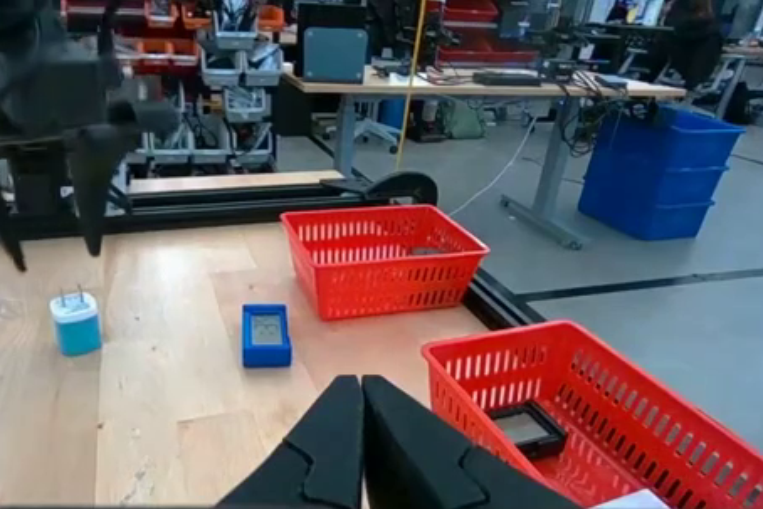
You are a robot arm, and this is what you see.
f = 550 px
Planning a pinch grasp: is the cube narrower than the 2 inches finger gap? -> yes
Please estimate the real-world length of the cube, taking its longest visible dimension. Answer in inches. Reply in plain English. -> Around 1.8 inches, longest side.
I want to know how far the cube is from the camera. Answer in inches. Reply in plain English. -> The camera is 15.1 inches from the cube.
